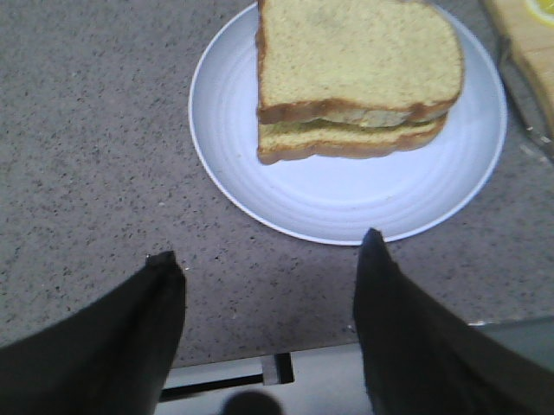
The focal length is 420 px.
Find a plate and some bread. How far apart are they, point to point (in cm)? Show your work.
Plate: pixel (322, 199), depth ≈ 30.7 cm
Bread: pixel (364, 62), depth ≈ 28.3 cm
Gap in the image plane ≈ 9.5 cm
Depth gap = 30.7 - 28.3 = 2.4 cm
Distance = √(gap in the image plane² + depth gap²) = √(9.5² + 2.4²) = 9.8 cm
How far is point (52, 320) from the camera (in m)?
0.29
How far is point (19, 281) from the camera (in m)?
0.30
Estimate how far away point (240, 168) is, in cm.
31.1
